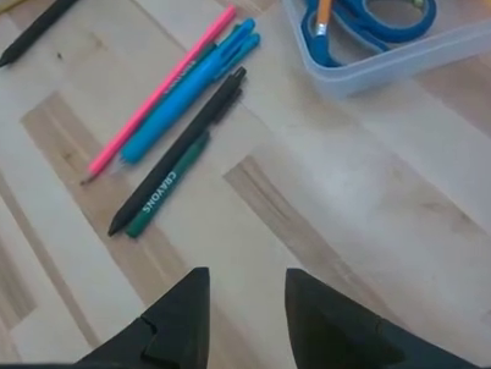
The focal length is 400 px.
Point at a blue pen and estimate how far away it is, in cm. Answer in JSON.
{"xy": [242, 40], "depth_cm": 27.6}
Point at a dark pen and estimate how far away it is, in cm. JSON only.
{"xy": [215, 108], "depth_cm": 26.9}
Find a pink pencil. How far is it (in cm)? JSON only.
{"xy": [226, 17], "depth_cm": 28.9}
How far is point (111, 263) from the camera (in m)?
0.261
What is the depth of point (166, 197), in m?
0.265
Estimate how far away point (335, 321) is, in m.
0.074
